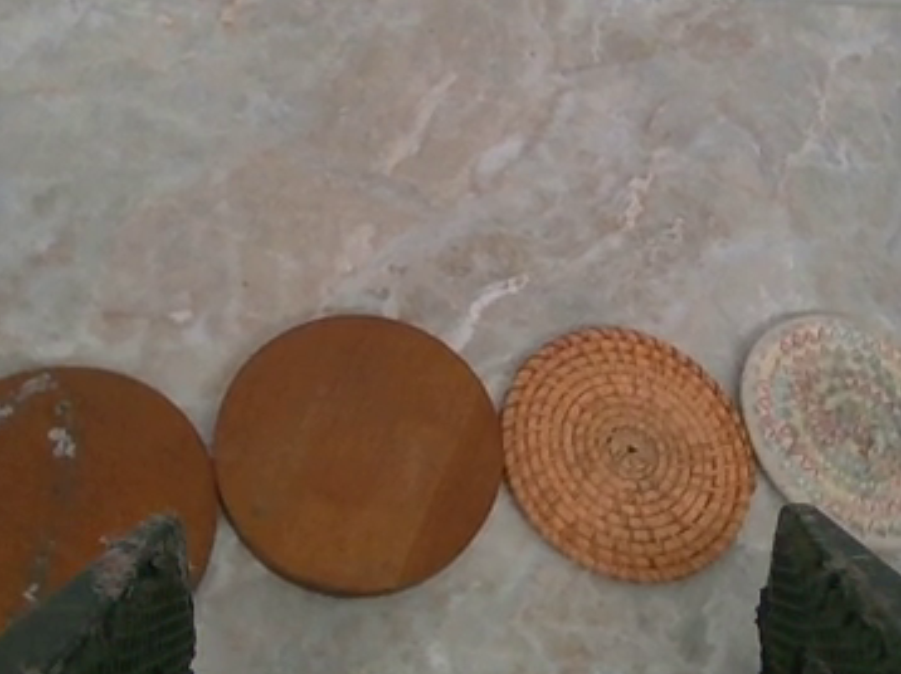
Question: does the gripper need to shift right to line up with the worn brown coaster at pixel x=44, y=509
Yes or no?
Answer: no

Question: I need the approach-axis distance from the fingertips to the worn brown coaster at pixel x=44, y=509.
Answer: 7.1 inches

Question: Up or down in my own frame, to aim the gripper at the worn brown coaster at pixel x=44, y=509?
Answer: down

